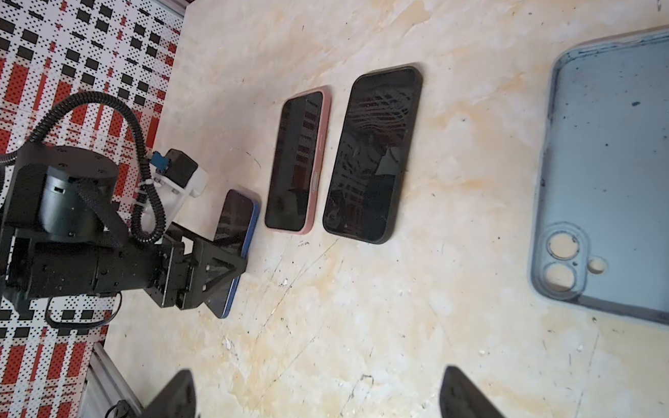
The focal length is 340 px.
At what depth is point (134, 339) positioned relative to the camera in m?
0.586

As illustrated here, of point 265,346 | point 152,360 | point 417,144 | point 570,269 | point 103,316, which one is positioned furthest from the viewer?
point 103,316

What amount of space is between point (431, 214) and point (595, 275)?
0.105 metres

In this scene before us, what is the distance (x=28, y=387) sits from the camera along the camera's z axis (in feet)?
2.084

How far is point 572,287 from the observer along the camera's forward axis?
21.0 centimetres

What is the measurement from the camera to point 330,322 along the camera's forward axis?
318 mm

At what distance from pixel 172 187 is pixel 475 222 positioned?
29.0cm

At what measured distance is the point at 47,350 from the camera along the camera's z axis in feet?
2.139

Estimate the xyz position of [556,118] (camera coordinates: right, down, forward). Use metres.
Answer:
(0.143, -0.055, 0.230)

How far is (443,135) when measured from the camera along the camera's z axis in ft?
0.915

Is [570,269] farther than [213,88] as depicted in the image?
No

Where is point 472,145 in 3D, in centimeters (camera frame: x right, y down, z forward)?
(10.2, -4.5, 26.3)

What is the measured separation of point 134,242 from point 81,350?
55.6 centimetres

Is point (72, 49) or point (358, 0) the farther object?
point (72, 49)

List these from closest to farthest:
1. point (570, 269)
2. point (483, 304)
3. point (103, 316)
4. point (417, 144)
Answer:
point (570, 269) → point (483, 304) → point (417, 144) → point (103, 316)

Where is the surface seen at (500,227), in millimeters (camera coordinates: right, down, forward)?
(111, 11, 241)

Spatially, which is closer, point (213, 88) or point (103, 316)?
point (213, 88)

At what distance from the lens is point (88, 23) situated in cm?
65.2

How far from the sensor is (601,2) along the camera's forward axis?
0.226 metres

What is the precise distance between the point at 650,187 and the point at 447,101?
13.7 centimetres

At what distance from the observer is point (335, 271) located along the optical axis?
12.79 inches

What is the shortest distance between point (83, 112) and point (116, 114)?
6.1 cm

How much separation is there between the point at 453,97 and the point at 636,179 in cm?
12.6
